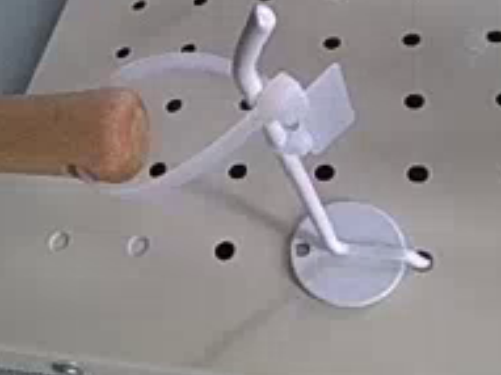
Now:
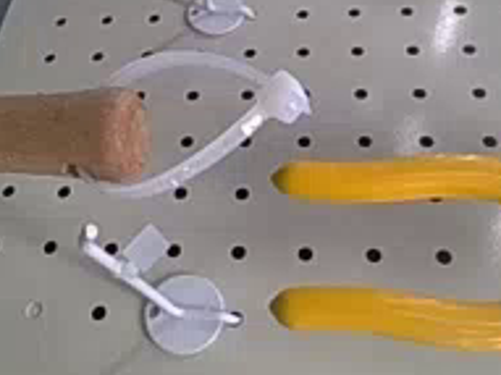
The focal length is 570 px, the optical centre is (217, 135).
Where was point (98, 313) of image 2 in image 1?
[224, 251]
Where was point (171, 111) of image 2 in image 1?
[308, 10]
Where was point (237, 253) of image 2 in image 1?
[415, 174]
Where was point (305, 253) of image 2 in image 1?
out of view
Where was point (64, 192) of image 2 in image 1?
[172, 107]
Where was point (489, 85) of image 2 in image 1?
out of view
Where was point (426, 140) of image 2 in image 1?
out of view
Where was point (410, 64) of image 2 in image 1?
out of view
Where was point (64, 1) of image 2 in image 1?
out of view
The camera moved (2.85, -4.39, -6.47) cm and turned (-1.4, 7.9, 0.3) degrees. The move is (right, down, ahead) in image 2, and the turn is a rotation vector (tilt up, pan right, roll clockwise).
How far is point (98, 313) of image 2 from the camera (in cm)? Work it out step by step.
In image 1: (224, 251)
Lens distortion: small
With the camera's turn undone = (224, 251) rotated by (1.4, -7.9, -0.3) degrees = (146, 238)
Shift in y = 238 - 313 = -75 px
Pixels from centre = 238 - 135 = 103 px
Depth = (focal length * move down - pixels from centre * move ahead) / shift = (570 * (-4.39) - 103 * (-6.47)) / (-75) = (-2502.3 - (-666.41)) / (-75) = -1835.89 / (-75) = 24.5 cm
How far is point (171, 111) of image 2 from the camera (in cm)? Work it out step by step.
In image 1: (308, 10)
Lens distortion: small
With the camera's turn undone = (308, 10) rotated by (1.4, -7.9, -0.3) degrees = (228, -3)
Shift in y = -3 - 111 = -114 px
Pixels from centre = -3 - 135 = -138 px
Depth = (focal length * move down - pixels from centre * move ahead) / shift = (570 * (-4.39) - (-138) * (-6.47)) / (-114) = (-2502.3 - 892.86) / (-114) = -3395.16 / (-114) = 29.8 cm
